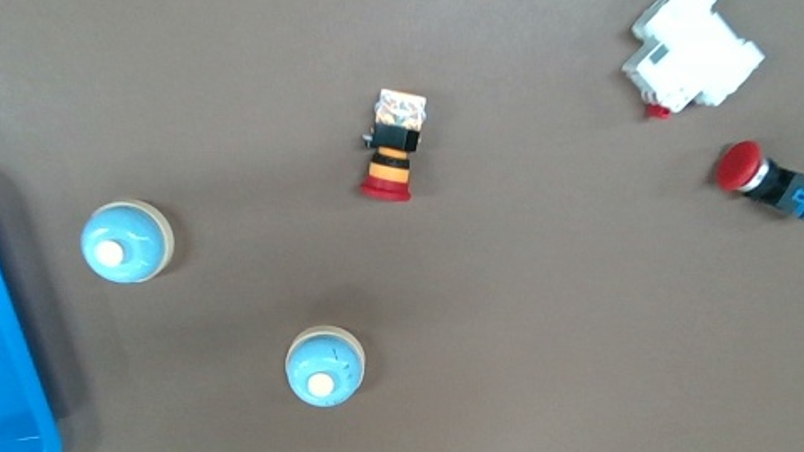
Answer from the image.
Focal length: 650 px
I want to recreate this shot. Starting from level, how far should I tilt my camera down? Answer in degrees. 76
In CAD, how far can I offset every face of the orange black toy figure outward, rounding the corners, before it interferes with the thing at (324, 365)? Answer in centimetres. 11.1
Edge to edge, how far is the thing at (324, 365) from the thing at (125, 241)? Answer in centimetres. 11.2
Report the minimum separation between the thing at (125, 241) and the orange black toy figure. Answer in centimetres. 14.8
